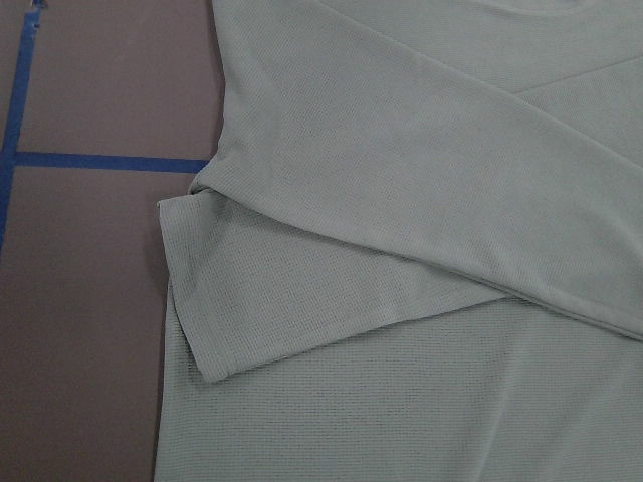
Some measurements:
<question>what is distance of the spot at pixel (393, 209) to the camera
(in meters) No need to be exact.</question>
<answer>0.34 m</answer>
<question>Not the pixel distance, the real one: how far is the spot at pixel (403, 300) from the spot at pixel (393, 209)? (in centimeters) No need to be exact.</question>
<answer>7 cm</answer>
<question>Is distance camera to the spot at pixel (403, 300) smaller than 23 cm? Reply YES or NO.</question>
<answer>NO</answer>
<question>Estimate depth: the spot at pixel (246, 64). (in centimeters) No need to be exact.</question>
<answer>35 cm</answer>
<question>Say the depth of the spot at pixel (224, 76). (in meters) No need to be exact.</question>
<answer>0.35 m</answer>
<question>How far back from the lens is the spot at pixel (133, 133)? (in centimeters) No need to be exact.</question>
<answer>33 cm</answer>
